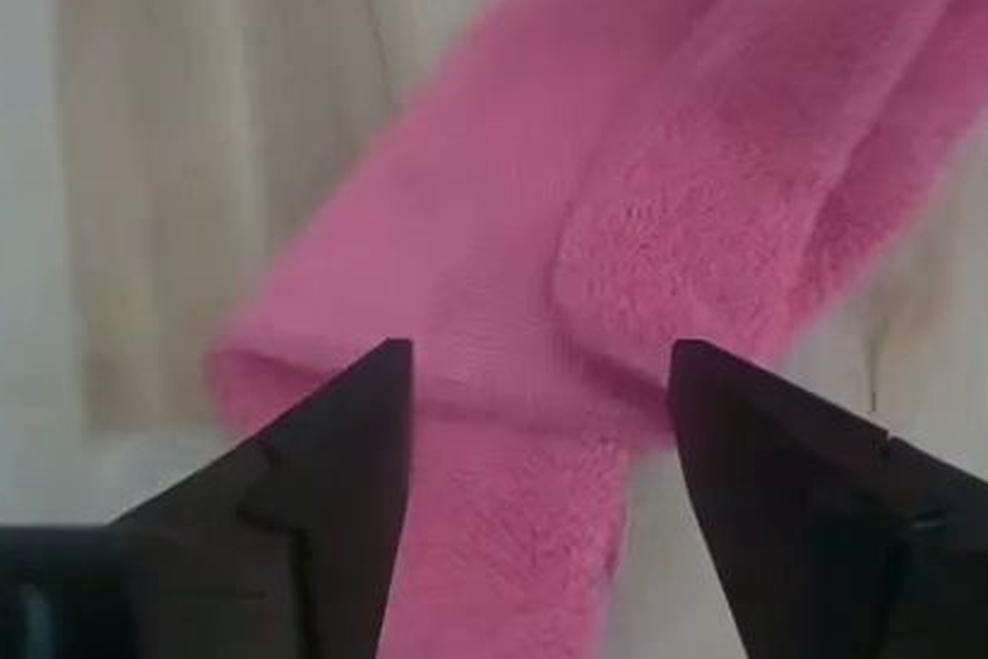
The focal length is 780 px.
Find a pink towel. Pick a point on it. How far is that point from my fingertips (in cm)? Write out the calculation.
Where the fingertips would meet: at (544, 367), depth ≈ 10.9 cm
Pink towel: at (655, 164), depth ≈ 17.1 cm
Forward = object depth − fingertip depth = 17.1 − 10.9 = 6.2 cm
Right of the fingertips ≈ 3.0 cm
Down from the fingertips ≈ -3.4 cm
Distance = √(forward² + right² + down²) = √(6.2² + 3.0² + (-3.4)²) = 7.7 cm
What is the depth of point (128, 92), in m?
0.189
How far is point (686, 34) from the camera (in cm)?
17.9
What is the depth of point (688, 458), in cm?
9.5
